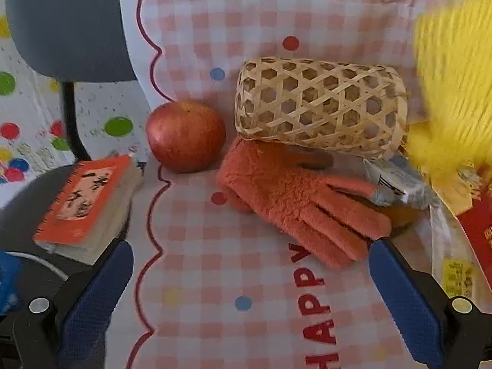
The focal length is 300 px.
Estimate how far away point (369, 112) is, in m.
0.220
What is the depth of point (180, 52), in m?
0.268
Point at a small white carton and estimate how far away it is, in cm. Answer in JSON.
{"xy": [394, 183], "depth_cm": 24.3}
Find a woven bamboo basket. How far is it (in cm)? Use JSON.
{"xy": [321, 112], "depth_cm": 22.2}
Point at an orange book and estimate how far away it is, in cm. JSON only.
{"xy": [87, 207], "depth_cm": 22.5}
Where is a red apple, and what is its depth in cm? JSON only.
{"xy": [185, 136], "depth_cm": 27.4}
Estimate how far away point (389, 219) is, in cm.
21.7
